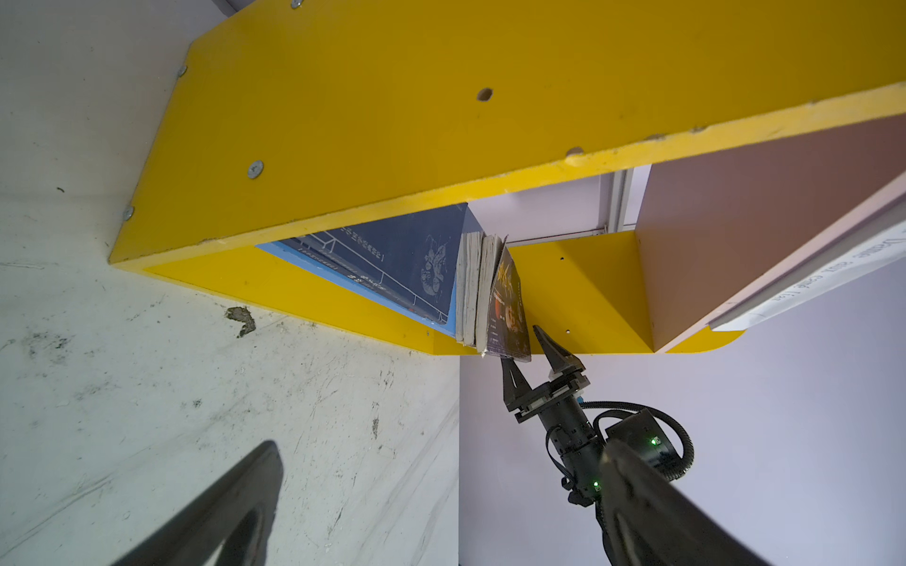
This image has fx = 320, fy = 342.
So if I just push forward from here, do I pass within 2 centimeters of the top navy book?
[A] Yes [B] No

B

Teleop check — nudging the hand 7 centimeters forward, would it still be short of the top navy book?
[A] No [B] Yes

B

